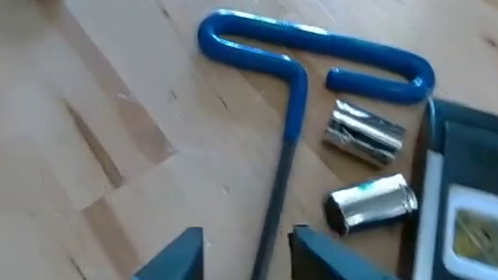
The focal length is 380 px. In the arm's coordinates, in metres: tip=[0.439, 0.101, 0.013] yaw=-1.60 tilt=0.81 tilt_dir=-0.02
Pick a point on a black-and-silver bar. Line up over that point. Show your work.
Black-and-silver bar: at (472, 216)
Going straight down, the gripper lands at: (245, 264)
Error right in the image ≈ 0.077 m
Error up in the image ≈ 0.013 m
Image right, in the arm's axes = (cos(yaw), sin(yaw)) = (cos(-1.60), sin(-1.60)) = (-0.029, -1.000)
Image up, in the arm's axes = (-sin(yaw), cos(yaw)) = (1.000, -0.029)
Move = error right × image right + error up × image up = 0.077 × (-0.029, -1.000) + 0.013 × (1.000, -0.029) = (0.011, -0.077) m
New position = tip + move = (0.439, 0.101) + (0.011, -0.077) = (0.450, 0.024) m
Length of the move = √(0.011² + (-0.077)²) = 0.078 m
Lined up before moving (within 0.02 m)? 0.078 ≥ 0.02, so no
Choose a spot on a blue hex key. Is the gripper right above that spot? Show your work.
Blue hex key: at (301, 95)
Going straight down, the gripper lands at: (245, 264)
Error right in the image ≈ 0.026 m
Error up in the image ≈ 0.071 m
Image right, in the arm's axes = (cos(yaw), sin(yaw)) = (cos(-1.60), sin(-1.60)) = (-0.029, -1.000)
Image up, in the arm's axes = (-sin(yaw), cos(yaw)) = (1.000, -0.029)
Move = error right × image right + error up × image up = 0.026 × (-0.029, -1.000) + 0.071 × (1.000, -0.029) = (0.070, -0.028) m
New position = tip + move = (0.439, 0.101) + (0.070, -0.028) = (0.509, 0.073) m
Length of the move = √(0.070² + (-0.028)²) = 0.075 m
Lined up (within 0.02 m)? 0.075 ≥ 0.02, so no
